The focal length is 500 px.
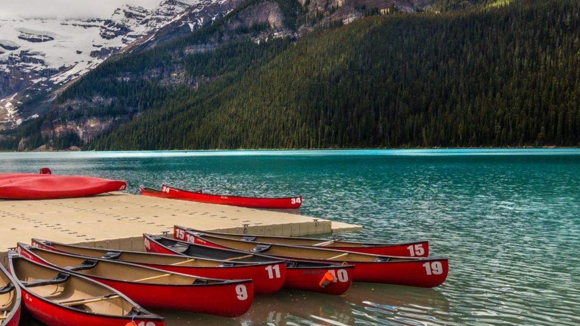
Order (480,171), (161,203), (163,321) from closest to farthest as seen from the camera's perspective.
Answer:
1. (163,321)
2. (161,203)
3. (480,171)

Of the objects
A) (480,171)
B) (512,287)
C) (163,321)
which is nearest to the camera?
(163,321)

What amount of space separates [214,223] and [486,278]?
39.2 feet

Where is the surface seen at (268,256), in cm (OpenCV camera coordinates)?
(-71, 296, 1609)

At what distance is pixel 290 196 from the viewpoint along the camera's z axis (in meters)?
43.6

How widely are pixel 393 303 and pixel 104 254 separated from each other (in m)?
8.88

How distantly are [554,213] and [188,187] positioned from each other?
1355 inches

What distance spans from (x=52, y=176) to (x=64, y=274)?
2898 centimetres

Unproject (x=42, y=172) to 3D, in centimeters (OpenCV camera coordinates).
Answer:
(-2281, 88, 4481)

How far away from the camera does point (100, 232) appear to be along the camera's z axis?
68.0ft

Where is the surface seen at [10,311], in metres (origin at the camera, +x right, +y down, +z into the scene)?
(-6.00, 3.19, 10.46)

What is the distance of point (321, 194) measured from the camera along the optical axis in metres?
44.6

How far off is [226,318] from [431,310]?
5461 mm

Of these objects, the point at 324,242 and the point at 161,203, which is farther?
the point at 161,203

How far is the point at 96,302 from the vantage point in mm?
11451

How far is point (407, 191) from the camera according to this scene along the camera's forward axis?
45.0 metres

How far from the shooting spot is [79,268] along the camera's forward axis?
555 inches

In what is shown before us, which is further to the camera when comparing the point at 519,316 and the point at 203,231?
the point at 203,231

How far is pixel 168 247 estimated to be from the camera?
17.4 m

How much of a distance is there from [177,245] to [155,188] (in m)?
36.9

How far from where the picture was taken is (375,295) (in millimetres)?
15359

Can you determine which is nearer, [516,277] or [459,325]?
[459,325]

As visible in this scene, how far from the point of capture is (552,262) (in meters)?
19.5
